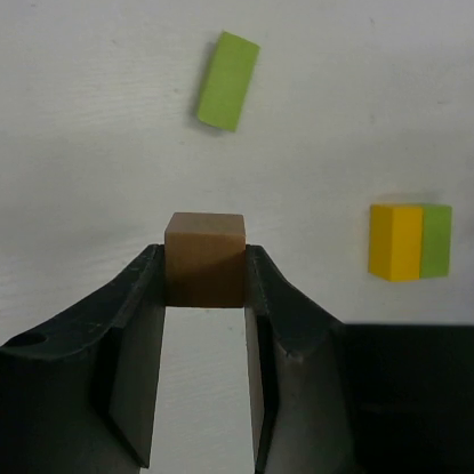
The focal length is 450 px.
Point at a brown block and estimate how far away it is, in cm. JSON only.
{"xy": [203, 242], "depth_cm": 13.9}
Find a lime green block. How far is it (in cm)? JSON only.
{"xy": [226, 80], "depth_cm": 25.6}
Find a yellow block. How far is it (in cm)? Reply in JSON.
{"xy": [396, 225], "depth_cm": 29.4}
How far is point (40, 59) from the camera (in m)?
0.239
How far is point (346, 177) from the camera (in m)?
0.306
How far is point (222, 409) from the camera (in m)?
0.292
